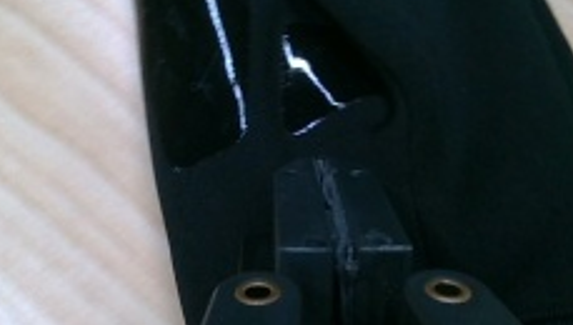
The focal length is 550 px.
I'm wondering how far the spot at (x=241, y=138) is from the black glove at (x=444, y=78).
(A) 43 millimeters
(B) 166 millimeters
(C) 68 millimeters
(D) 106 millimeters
(A)
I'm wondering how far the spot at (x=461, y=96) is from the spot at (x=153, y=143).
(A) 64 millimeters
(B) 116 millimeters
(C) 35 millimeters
(A)
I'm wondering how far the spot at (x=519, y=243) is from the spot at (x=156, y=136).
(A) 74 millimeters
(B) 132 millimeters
(A)
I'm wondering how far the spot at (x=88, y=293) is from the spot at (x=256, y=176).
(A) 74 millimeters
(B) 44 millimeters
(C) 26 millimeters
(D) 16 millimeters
(B)
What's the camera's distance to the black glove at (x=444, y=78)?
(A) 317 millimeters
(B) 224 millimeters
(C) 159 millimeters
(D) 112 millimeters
(D)
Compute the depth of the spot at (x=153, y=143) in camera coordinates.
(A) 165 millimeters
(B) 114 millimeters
(B)
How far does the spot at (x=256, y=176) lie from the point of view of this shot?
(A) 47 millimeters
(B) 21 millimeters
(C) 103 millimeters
(C)
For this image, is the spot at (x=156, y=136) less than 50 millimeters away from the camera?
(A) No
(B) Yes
(A)
